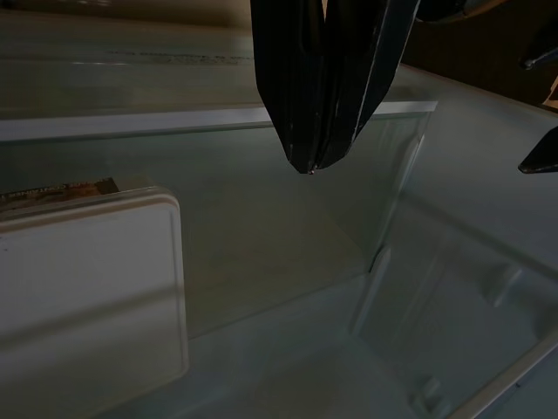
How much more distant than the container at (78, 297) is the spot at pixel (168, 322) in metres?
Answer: Roughly 0.063 m
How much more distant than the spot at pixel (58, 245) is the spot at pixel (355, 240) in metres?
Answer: Roughly 0.300 m
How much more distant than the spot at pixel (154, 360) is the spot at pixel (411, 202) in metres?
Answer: Roughly 0.150 m
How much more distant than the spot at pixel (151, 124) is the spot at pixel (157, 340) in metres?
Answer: Roughly 0.046 m
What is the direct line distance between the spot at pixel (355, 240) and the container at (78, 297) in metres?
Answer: Roughly 0.357 m
